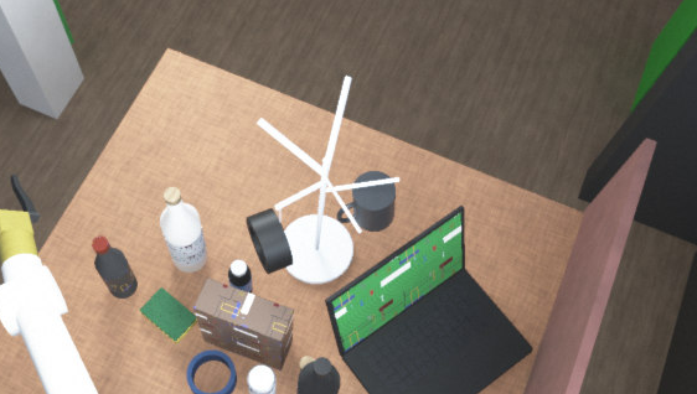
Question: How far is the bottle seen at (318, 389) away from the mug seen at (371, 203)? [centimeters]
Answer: 34

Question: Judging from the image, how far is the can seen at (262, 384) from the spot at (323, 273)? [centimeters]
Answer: 31

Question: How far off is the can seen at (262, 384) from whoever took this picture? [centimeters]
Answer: 141

